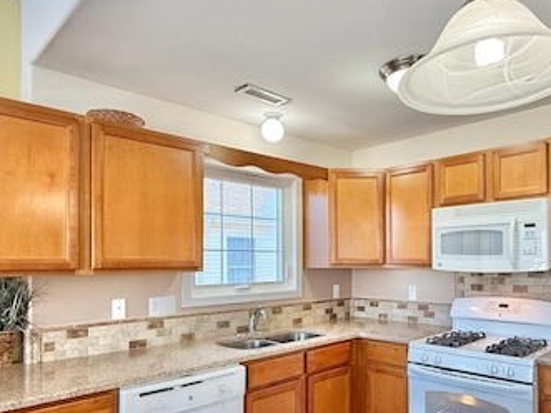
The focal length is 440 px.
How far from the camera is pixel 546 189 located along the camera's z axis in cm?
237

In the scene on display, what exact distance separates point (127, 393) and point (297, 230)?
1.80 meters

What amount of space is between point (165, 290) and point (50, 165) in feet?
3.20

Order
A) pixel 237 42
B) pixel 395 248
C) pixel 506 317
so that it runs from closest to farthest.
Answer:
1. pixel 237 42
2. pixel 506 317
3. pixel 395 248

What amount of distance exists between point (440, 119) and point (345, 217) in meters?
0.99

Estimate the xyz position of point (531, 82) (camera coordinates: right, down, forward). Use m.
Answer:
(0.66, -0.32, 1.07)

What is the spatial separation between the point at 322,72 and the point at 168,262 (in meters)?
1.33

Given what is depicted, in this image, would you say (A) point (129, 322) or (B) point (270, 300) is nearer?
(A) point (129, 322)

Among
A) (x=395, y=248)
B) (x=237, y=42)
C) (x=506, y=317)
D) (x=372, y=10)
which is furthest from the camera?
(x=395, y=248)

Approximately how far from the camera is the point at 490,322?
2.73 meters

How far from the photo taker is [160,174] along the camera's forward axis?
2585mm

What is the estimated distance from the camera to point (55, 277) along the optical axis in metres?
2.48

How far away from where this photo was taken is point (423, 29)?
1958 millimetres

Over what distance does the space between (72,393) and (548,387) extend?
2180 mm

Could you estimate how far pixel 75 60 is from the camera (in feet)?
8.31

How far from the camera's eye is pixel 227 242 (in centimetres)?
322

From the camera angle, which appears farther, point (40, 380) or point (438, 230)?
point (438, 230)

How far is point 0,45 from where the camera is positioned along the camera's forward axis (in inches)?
99.4

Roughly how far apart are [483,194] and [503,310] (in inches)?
31.3

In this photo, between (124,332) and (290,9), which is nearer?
(290,9)

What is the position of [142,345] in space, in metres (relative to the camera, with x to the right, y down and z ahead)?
(-0.75, 0.84, 2.70)

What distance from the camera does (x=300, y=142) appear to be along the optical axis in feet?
12.2

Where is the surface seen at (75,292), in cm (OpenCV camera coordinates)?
(-103, 48, 255)
